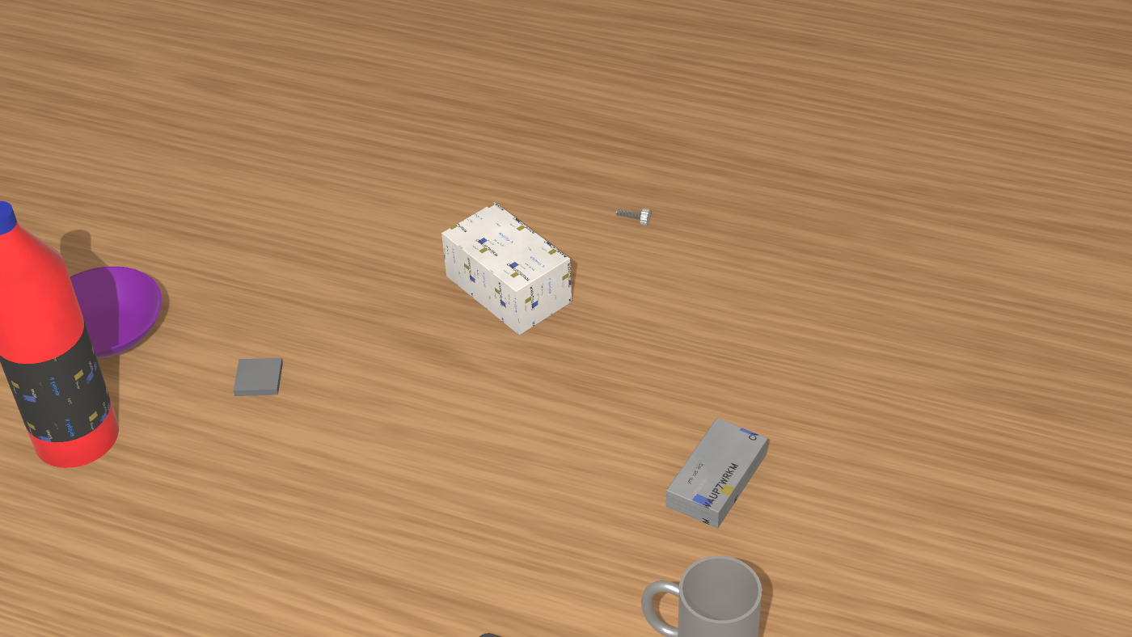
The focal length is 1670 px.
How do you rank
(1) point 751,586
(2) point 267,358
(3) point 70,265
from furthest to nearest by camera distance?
1. (3) point 70,265
2. (2) point 267,358
3. (1) point 751,586

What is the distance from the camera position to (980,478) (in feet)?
5.484

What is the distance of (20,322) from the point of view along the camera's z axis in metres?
1.572

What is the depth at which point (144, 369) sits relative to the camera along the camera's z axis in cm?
181.6

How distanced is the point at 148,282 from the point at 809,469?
2.489 ft

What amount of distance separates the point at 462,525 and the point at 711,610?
0.895 ft

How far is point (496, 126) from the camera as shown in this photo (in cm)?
209.8

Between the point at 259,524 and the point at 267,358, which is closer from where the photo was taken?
the point at 259,524

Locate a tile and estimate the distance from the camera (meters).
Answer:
[258,377], 1.791 meters

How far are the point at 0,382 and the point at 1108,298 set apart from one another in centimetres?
121.5

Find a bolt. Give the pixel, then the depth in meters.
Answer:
[640, 216], 1.945 meters

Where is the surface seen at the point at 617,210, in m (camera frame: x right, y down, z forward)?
(0.060, -0.126, 1.959)

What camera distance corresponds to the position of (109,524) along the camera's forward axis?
5.464 feet

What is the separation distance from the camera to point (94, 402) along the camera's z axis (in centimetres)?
168.5

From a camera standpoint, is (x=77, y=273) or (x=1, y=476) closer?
(x=1, y=476)

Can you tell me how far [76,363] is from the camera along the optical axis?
1.639 metres

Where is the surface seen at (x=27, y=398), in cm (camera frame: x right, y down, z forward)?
(-53.1, 7.9, 165.0)

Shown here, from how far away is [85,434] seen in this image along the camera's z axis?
1.696 metres

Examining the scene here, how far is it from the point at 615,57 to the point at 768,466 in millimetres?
717
